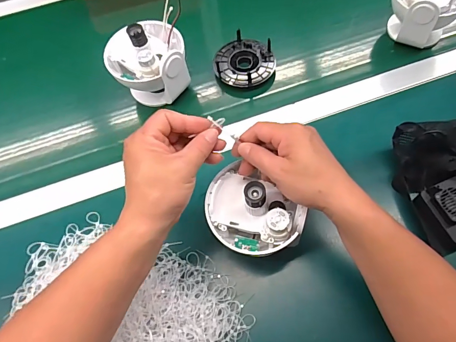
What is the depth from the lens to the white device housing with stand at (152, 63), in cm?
52.2
